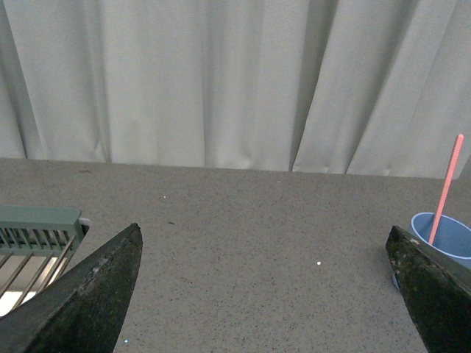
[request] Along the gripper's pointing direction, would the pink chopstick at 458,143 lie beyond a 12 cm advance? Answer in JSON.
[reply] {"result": true}
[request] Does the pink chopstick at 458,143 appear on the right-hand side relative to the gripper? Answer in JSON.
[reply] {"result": true}
